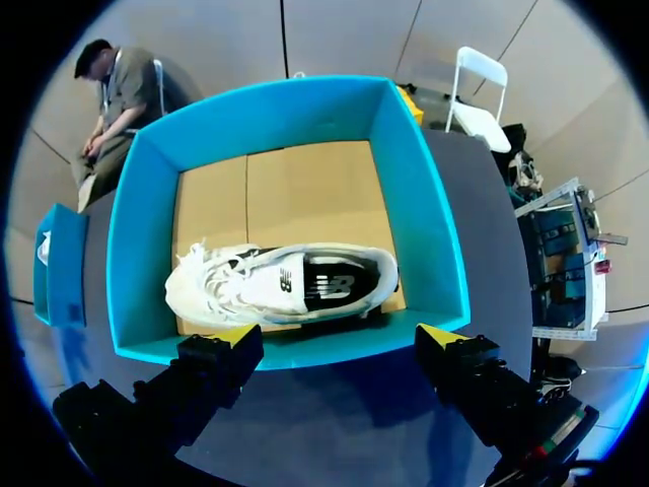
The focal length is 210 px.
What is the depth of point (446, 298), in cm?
18.5
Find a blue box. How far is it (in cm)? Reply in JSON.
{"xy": [318, 109], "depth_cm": 25.0}
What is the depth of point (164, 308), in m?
0.231
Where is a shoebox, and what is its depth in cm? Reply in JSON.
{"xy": [314, 197], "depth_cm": 30.9}
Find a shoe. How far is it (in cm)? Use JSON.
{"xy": [244, 284], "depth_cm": 18.7}
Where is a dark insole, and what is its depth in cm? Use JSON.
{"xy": [332, 284], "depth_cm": 24.3}
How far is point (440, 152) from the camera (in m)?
0.358
